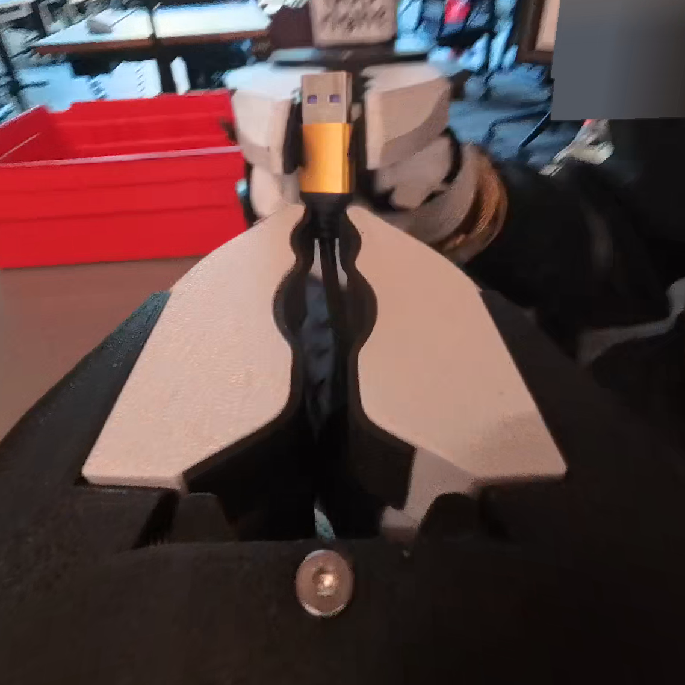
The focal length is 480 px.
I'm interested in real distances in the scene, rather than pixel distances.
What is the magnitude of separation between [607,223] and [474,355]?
0.309 meters

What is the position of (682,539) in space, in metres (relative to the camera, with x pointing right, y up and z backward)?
(0.039, -0.022, -0.063)

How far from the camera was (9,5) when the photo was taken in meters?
3.446

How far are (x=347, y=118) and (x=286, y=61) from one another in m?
0.099

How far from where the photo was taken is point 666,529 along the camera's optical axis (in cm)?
6.4

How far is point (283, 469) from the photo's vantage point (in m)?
0.077

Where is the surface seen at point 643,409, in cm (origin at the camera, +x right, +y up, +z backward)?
(19.7, -3.8, -33.8)

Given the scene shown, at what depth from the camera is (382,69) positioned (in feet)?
0.538

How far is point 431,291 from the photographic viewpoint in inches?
3.73

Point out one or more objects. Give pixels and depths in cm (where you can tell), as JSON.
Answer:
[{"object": "red bin", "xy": [102, 189], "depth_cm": 36.7}, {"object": "black cable", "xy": [330, 263]}]

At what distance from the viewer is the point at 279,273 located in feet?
0.321

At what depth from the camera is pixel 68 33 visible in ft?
4.912

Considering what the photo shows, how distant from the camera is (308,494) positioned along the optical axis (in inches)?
9.94

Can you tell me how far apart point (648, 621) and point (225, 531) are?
1.80 inches

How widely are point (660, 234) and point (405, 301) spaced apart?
31.8 cm
